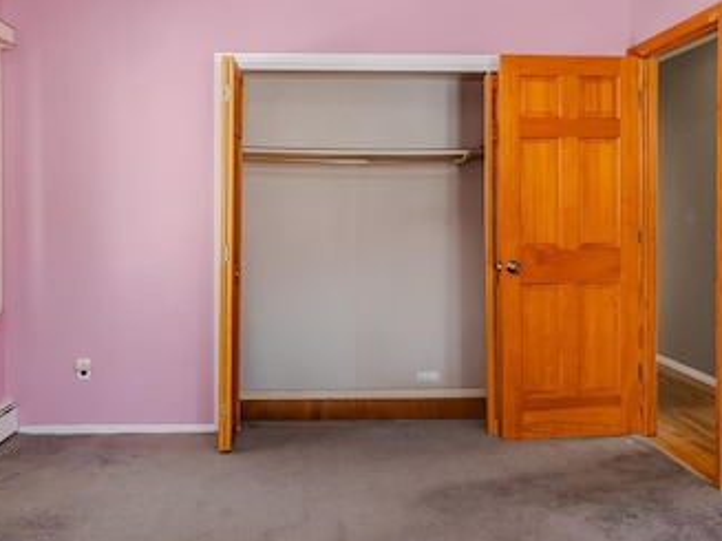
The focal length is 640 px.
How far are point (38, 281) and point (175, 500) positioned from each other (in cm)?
159

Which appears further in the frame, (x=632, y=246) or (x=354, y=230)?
(x=354, y=230)

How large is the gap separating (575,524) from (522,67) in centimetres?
227

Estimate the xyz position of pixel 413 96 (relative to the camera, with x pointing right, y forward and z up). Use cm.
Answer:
(35, 424, 117)

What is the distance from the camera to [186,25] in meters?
3.55

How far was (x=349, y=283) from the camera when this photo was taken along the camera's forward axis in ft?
14.3

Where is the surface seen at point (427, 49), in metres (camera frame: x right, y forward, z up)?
(0.38, 3.66, 1.29)

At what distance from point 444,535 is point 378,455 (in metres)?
0.89

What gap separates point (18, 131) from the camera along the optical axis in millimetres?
3554

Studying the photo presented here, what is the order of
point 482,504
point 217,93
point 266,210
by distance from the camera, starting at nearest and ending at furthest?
1. point 482,504
2. point 217,93
3. point 266,210

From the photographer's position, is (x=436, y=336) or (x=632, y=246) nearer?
(x=632, y=246)

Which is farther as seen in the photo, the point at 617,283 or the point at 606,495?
the point at 617,283

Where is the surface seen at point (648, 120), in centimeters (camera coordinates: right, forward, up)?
(160, 360, 85)

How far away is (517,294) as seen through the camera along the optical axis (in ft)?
11.9

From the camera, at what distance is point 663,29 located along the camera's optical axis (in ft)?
11.0

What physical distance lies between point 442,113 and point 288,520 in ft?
8.88

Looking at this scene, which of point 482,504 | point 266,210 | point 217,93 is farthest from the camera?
point 266,210

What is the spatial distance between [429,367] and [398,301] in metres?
0.48

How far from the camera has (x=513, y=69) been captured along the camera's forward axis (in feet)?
11.5

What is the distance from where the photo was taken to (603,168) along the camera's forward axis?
11.8 feet

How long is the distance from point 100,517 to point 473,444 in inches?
76.2

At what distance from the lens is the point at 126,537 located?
101 inches

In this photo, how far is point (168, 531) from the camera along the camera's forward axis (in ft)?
8.59
